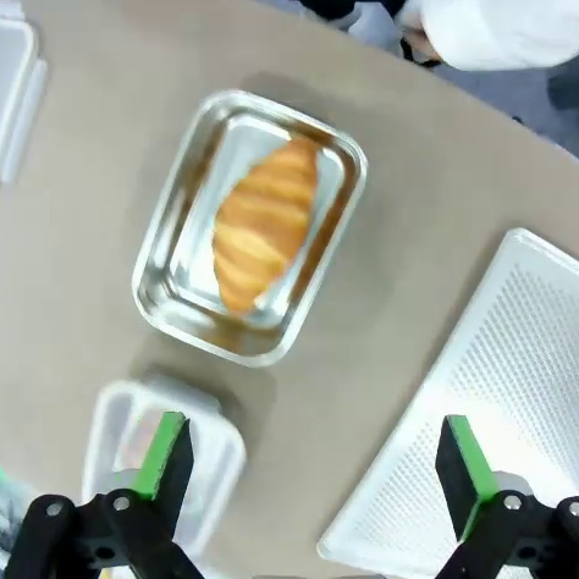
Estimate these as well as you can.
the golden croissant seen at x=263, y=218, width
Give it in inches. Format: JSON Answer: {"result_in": 2.6}
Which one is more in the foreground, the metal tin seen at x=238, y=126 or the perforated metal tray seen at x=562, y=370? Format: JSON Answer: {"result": "metal tin"}
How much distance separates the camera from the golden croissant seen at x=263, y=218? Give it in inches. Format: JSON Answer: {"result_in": 12.2}
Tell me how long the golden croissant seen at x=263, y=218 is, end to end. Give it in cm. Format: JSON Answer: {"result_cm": 13.4}
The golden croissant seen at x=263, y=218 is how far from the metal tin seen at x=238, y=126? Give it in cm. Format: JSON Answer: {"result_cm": 8.6}
